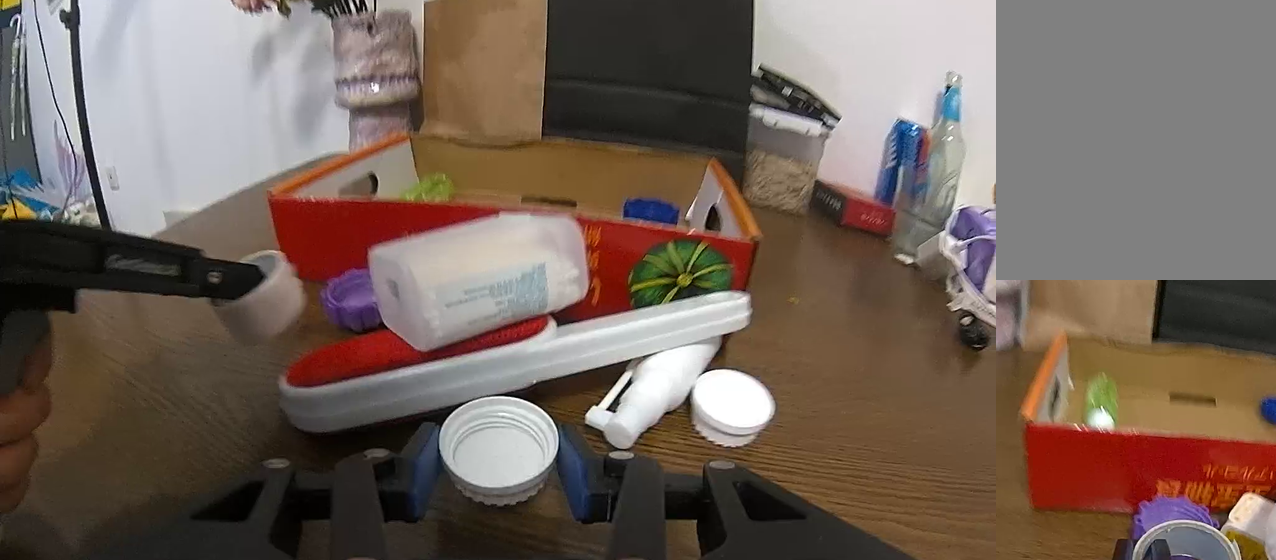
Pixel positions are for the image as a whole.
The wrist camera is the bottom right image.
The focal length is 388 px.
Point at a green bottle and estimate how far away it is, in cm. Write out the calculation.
Location: (1101, 400)
Edge pixels: (1084, 400), (1116, 402)
Apparent size = √((1116 − 1084)² + (402 − 400)²) = 32 px
Real size ≈ 3.4 cm
Depth = focal length × real size / apparent size = 388 × 3.4 / 32 = 41.2 cm
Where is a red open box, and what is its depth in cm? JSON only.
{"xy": [1212, 465], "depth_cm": 25.4}
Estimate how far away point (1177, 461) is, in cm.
25.1
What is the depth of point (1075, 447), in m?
0.240
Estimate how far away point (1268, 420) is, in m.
0.446
